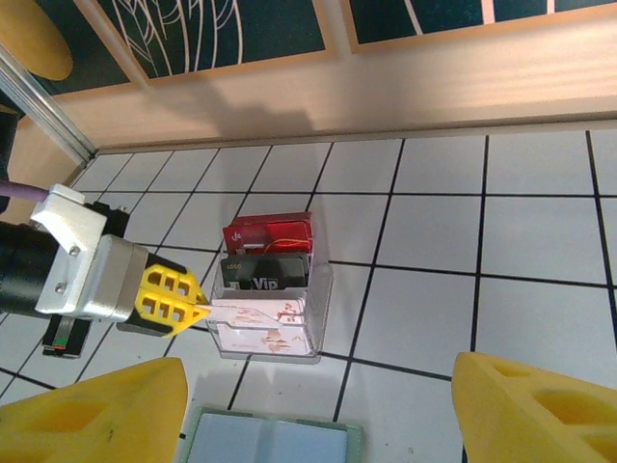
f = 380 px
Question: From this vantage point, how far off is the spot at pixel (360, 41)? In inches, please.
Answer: 18.0 inches.

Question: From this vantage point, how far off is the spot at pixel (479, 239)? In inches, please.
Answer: 14.7 inches.

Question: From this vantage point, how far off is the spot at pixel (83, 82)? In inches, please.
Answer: 26.0 inches.

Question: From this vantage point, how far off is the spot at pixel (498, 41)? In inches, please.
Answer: 16.1 inches.

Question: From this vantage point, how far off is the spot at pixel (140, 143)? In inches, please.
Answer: 29.2 inches.

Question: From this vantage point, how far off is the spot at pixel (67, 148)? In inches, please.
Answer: 30.8 inches.

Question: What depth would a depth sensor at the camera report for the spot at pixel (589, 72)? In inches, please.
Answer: 15.9 inches.

